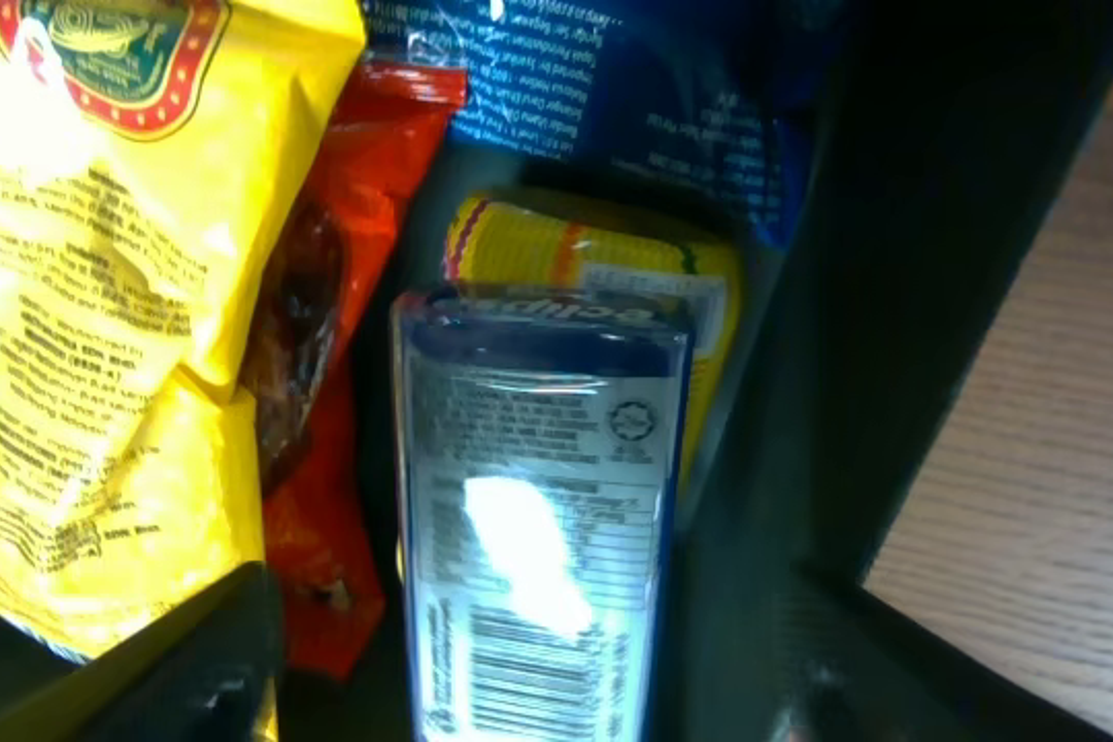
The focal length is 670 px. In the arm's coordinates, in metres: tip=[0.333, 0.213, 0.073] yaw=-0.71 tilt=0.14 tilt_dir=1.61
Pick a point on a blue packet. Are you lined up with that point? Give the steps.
Blue packet: at (652, 89)
Where the gripper would land: (519, 603)
Offset right in the image: about 0.017 m
Offset up in the image: about 0.072 m
Image right, in the arm's axes = (cos(yaw), sin(yaw)) = (cos(-0.71), sin(-0.71)) = (0.758, -0.652)
Image up, in the arm's axes = (-sin(yaw), cos(yaw)) = (0.652, 0.758)
Move = offset right * image right + offset up * image up = 0.017 * (0.758, -0.652) + 0.072 * (0.652, 0.758) = (0.060, 0.043) m
Target = tip + move = (0.333, 0.213) + (0.060, 0.043) = (0.393, 0.256) m
Distance to move = sqrt(0.060^2 + 0.043^2) = 0.074 m
Lined up (within 0.02 m)? 0.074 >= 0.02, so no
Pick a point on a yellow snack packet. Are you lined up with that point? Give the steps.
Yellow snack packet: at (97, 126)
Where the gripper would land: (519, 603)
Offset right in the image: about -0.057 m
Offset up in the image: about 0.065 m
Image right, in the arm's axes = (cos(yaw), sin(yaw)) = (cos(-0.71), sin(-0.71)) = (0.758, -0.652)
Image up, in the arm's axes = (-sin(yaw), cos(yaw)) = (0.652, 0.758)
Move = offset right * image right + offset up * image up = -0.057 * (0.758, -0.652) + 0.065 * (0.652, 0.758) = (-0.001, 0.086) m
Target = tip + move = (0.333, 0.213) + (-0.001, 0.086) = (0.332, 0.299) m
Distance to move = sqrt((-0.001)^2 + 0.086^2) = 0.086 m
Lined up (within 0.02 m)? 0.086 >= 0.02, so no
